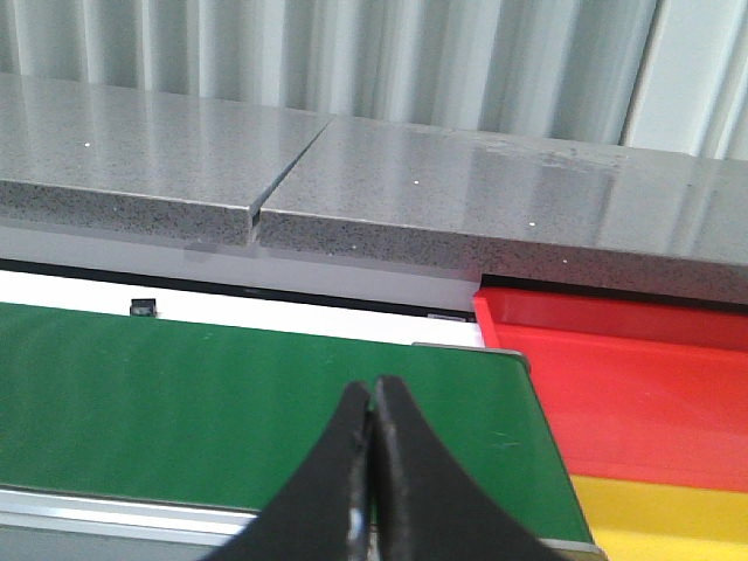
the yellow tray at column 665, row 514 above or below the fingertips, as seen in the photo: Below
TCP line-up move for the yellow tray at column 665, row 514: Right 16.9 cm, down 18.5 cm
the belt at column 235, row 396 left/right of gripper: Left
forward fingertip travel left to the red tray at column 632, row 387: 32.2 cm
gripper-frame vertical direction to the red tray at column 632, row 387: Down
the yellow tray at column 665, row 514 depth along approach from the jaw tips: 17.2 cm
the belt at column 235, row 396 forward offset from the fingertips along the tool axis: 17.1 cm
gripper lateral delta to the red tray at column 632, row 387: Right 21.4 cm
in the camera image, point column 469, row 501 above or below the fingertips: Below
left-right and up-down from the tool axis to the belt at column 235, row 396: Left 7.8 cm, down 10.6 cm
